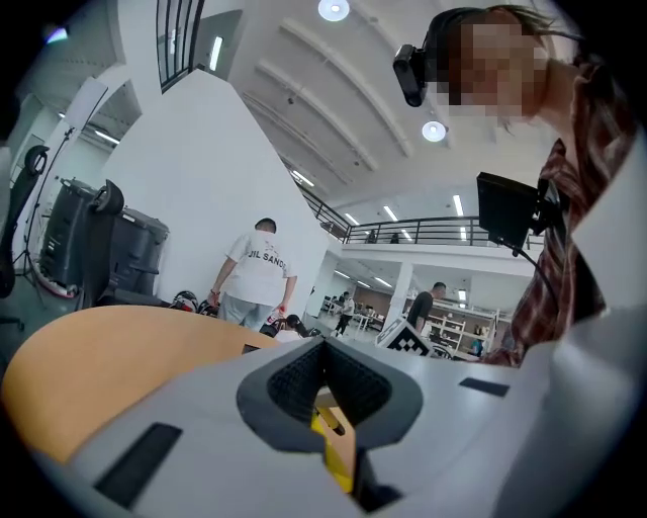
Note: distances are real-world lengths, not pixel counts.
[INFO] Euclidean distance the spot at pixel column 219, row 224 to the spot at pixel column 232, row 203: 35 centimetres
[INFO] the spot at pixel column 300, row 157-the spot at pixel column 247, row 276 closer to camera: the spot at pixel column 247, row 276
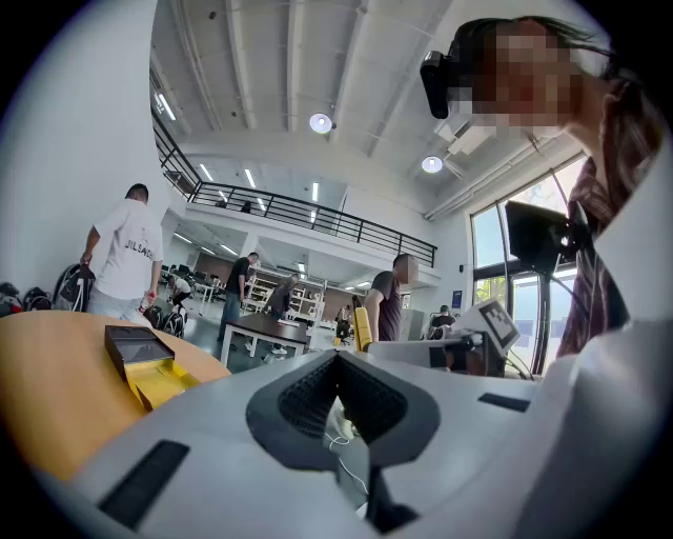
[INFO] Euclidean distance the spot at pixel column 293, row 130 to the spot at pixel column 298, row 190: 234 centimetres
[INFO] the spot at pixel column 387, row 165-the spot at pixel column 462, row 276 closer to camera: the spot at pixel column 462, row 276
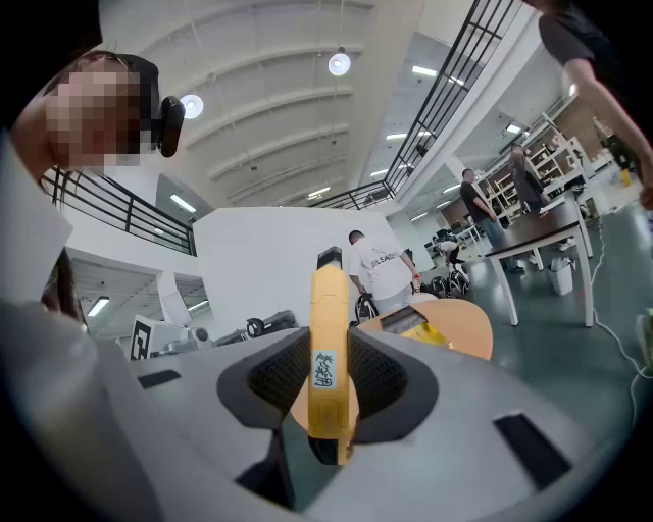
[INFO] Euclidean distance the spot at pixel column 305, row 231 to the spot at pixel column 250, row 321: 207 centimetres
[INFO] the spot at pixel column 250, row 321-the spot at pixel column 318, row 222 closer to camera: the spot at pixel column 250, row 321
